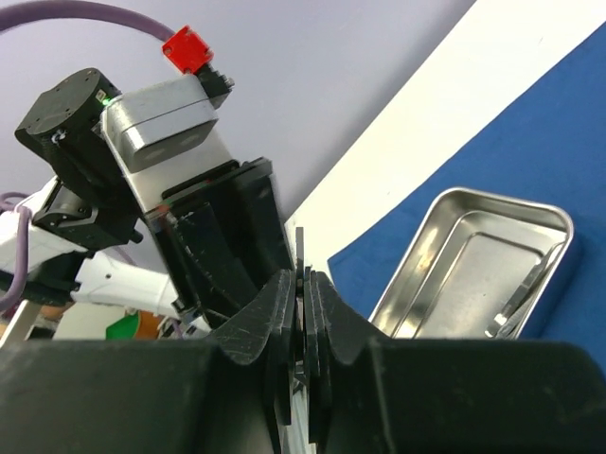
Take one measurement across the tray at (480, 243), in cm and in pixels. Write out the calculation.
True span ≈ 16.3 cm
Edge pixels: (414, 239), (549, 312)
Apparent span = sqrt((549 - 414)^2 + (312 - 239)^2) = 153 px
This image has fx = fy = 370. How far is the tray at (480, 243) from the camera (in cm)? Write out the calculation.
Depth = focal length * true span / apparent span = 370 * 16.3 / 153 = 39.4 cm
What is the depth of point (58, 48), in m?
0.576
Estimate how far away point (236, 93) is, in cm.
67.6
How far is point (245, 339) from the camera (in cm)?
7.7
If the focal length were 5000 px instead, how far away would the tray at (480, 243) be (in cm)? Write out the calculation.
Depth = focal length * true span / apparent span = 5000 * 16.3 / 153 = 532.7 cm
